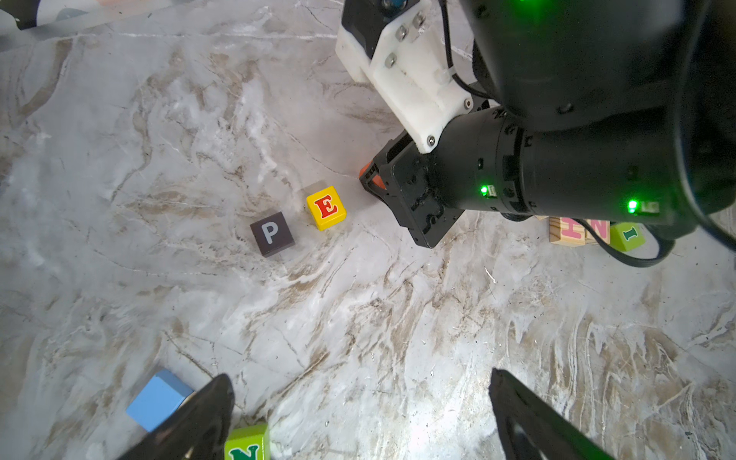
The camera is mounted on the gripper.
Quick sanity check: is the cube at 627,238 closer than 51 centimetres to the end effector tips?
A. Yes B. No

A

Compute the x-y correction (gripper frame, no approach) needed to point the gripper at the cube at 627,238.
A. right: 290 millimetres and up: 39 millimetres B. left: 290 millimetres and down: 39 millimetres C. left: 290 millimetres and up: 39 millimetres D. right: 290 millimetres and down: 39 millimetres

D

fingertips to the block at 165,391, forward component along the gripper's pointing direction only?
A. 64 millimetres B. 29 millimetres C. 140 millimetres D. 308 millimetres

A

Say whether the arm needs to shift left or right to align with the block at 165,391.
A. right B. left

B

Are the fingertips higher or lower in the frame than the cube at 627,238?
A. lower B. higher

A

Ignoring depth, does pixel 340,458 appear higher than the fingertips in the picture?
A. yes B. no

B

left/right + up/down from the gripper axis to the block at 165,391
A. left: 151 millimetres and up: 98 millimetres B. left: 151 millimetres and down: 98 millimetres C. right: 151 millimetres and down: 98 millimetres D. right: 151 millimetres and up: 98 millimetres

B

